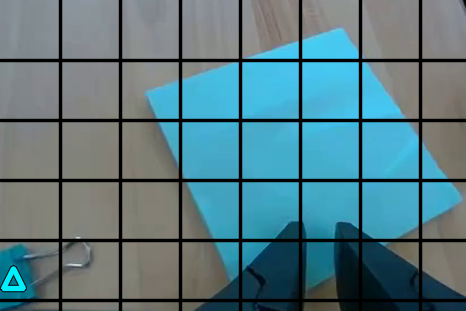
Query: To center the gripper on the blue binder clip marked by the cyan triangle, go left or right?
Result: left
